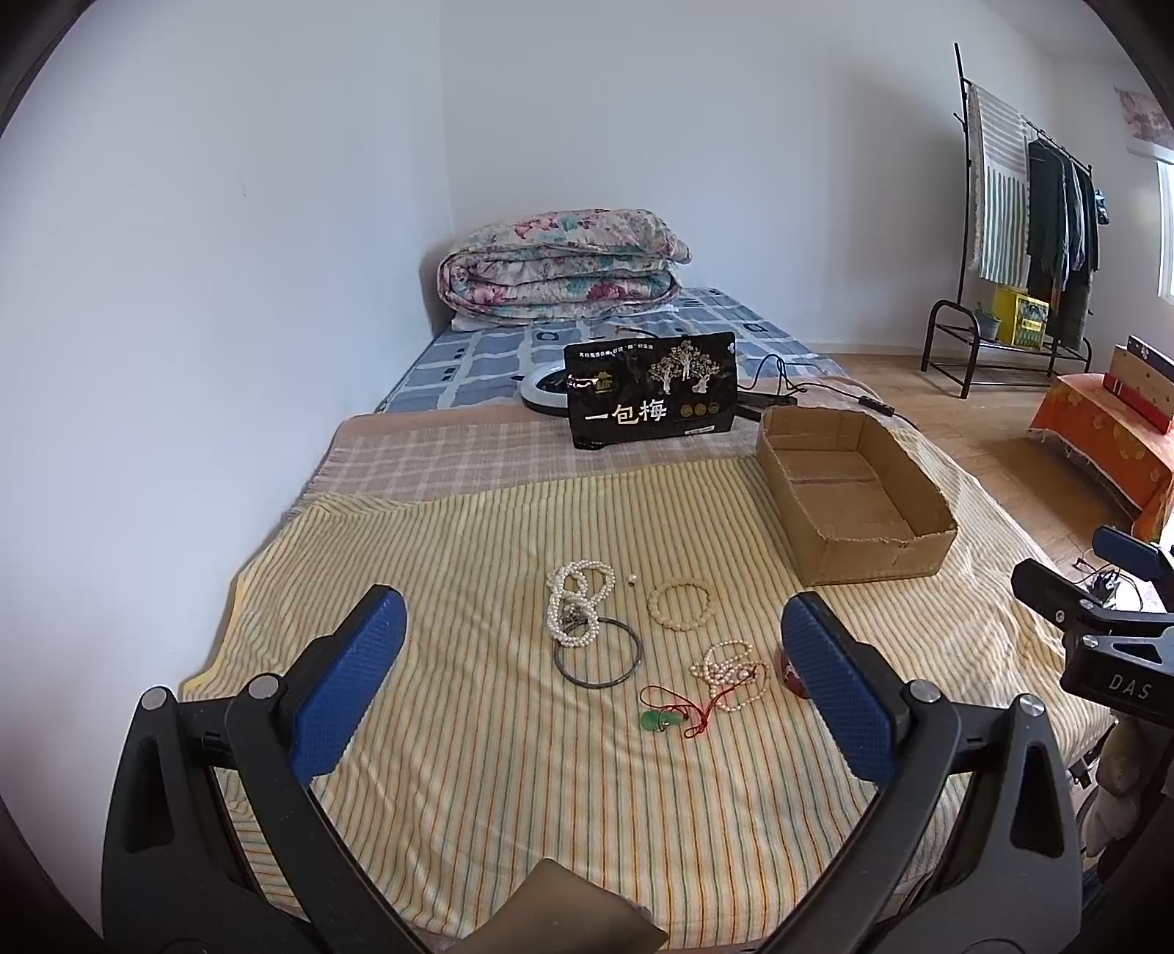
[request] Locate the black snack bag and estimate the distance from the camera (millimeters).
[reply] (654, 401), 597 mm
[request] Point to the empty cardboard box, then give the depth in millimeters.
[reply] (852, 492), 476 mm
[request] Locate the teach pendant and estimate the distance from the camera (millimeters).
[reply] No teach pendant in view, so I can't say.
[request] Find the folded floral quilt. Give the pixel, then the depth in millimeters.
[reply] (558, 268), 1216 mm
